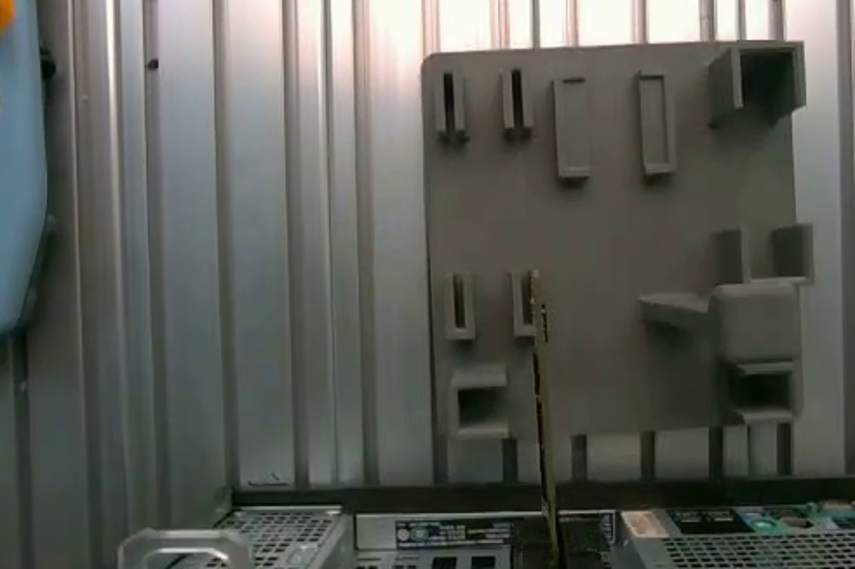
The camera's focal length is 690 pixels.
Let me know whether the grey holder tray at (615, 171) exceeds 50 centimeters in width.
no

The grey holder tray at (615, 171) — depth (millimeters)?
385

